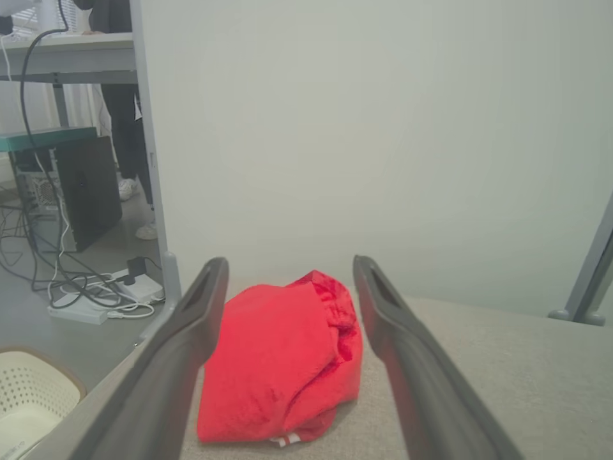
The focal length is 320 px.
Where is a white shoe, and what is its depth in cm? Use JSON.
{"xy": [145, 234], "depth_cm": 156.2}
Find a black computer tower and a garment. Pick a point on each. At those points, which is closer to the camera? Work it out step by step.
Black computer tower: at (77, 161), depth ≈ 133.9 cm
Garment: at (281, 368), depth ≈ 24.6 cm
Comparison: 24.6 < 133.9
Answer: garment
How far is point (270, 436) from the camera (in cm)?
22.6
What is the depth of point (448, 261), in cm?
67.4
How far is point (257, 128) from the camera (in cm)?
67.2
